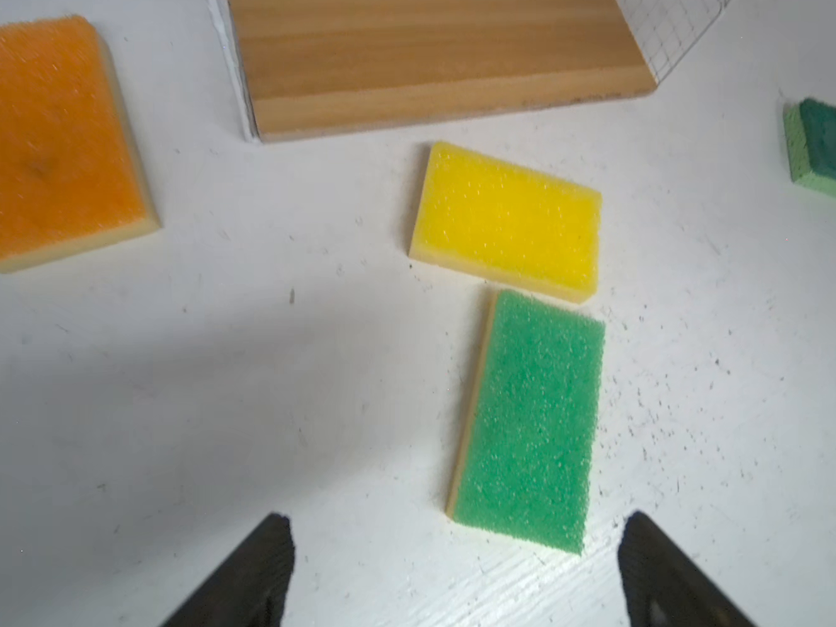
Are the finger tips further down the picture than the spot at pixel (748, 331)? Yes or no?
yes
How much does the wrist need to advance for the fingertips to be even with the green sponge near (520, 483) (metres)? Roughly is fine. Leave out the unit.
0.09
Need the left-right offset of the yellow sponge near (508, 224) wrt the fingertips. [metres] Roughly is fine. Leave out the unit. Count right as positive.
+0.04
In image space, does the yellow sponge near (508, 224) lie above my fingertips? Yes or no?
yes
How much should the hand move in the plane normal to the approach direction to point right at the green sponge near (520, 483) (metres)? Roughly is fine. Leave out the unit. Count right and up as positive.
(+0.04, -0.09)
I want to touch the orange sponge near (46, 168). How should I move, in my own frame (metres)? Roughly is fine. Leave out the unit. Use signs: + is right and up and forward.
(-0.19, +0.05, +0.15)
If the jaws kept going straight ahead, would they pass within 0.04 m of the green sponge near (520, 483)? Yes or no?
no
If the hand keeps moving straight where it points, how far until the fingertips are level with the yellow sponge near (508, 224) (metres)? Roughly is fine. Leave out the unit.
0.18
